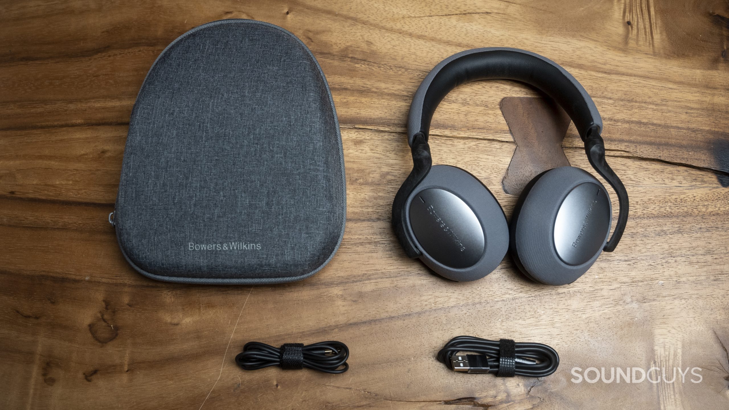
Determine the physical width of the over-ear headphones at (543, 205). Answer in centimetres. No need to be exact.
20
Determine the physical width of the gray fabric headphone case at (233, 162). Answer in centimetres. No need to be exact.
19
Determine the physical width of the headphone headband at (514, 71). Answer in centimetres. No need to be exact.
18
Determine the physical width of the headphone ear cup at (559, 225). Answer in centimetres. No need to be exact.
8
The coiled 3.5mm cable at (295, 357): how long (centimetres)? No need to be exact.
10
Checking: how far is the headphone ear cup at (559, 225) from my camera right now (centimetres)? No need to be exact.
43
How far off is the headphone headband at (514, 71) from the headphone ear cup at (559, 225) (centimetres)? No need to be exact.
16
